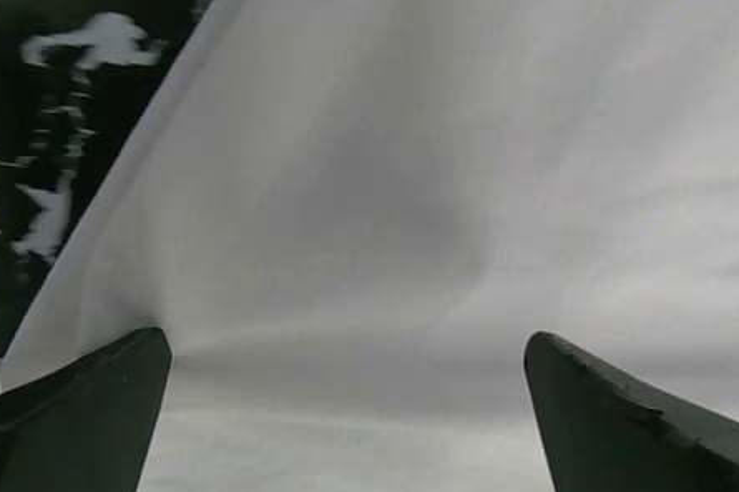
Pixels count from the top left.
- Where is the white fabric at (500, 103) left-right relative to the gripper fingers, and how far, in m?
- Right: 0.037 metres
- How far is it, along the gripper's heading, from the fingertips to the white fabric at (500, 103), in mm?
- ~46 millimetres
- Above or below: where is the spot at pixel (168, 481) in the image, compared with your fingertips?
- Below
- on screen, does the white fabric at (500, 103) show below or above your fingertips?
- Above
